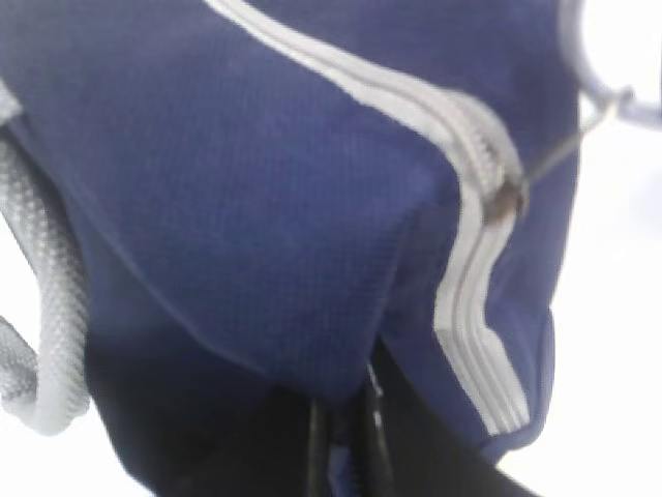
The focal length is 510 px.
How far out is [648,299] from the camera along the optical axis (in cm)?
32.0

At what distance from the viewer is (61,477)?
283 millimetres

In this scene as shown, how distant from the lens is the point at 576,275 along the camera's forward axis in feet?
1.102

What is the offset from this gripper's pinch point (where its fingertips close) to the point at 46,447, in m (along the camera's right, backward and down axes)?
(-0.166, -0.174, 0.092)

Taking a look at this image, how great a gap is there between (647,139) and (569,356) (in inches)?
8.12

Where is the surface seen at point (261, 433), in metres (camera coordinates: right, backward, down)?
(-0.010, -0.076, 0.030)

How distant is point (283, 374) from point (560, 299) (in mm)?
283

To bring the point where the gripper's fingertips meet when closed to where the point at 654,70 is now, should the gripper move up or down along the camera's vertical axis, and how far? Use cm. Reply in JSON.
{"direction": "up", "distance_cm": 16.4}

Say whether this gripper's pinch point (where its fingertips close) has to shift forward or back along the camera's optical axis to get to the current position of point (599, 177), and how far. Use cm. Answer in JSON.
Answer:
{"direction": "forward", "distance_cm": 26.4}

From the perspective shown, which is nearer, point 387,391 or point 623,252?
point 387,391

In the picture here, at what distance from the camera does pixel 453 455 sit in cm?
7.0

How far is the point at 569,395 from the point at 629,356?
0.147 ft

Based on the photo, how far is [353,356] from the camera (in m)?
0.091

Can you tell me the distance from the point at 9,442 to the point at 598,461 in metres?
0.327

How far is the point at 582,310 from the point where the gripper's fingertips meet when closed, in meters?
0.253

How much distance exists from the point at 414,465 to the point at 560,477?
0.241 meters

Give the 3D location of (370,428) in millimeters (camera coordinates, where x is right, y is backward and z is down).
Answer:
(6, -78, 30)

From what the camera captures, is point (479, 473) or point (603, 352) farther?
point (603, 352)

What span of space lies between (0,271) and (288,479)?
391 millimetres

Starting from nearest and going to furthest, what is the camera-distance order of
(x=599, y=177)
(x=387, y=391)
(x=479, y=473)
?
1. (x=479, y=473)
2. (x=387, y=391)
3. (x=599, y=177)

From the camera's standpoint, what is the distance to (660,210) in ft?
1.179

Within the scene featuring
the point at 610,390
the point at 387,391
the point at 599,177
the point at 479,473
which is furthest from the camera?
the point at 599,177

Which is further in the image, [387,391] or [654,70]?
[654,70]

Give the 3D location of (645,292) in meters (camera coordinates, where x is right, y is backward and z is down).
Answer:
(0.198, -0.323, 0.038)

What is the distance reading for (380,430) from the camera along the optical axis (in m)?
0.076

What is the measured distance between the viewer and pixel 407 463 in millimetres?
68

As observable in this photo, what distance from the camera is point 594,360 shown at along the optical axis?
0.980ft
